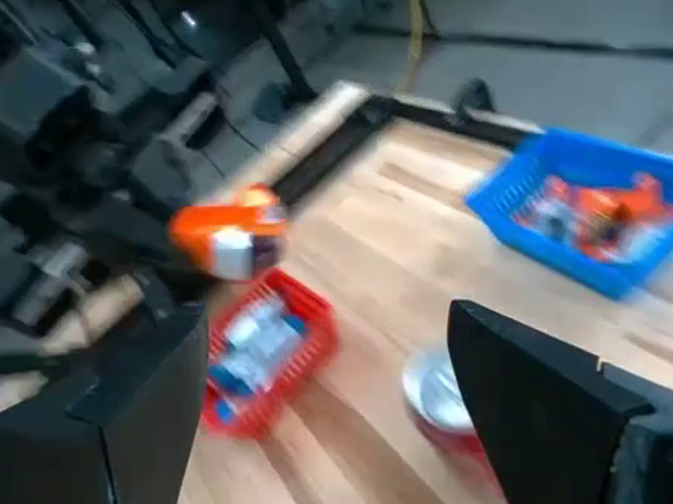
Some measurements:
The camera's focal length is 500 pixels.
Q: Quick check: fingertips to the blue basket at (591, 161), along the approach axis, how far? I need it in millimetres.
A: Approx. 337 millimetres.
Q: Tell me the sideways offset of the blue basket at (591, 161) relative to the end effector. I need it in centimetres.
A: 26 centimetres to the right.
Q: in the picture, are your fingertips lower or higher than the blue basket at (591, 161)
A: Lower.
